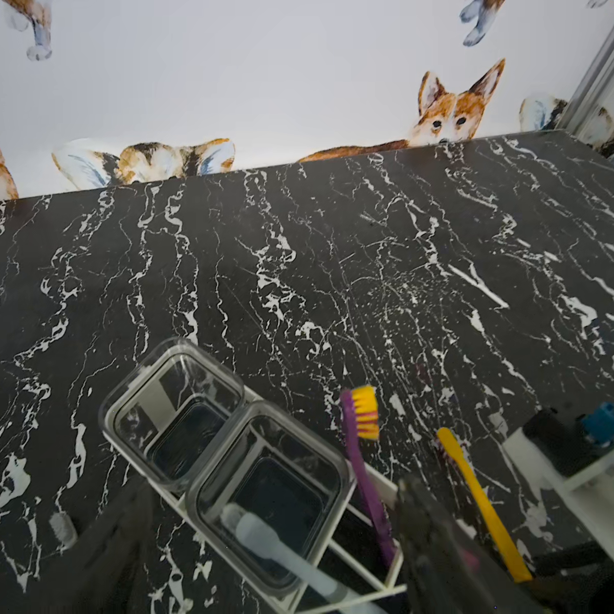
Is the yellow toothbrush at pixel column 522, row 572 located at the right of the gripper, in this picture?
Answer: yes
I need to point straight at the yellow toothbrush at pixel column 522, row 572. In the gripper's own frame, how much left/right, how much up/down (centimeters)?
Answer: right by 17, down by 18
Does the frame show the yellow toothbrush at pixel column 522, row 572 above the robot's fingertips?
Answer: no
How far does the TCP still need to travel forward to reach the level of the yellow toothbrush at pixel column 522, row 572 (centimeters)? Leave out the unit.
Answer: 7
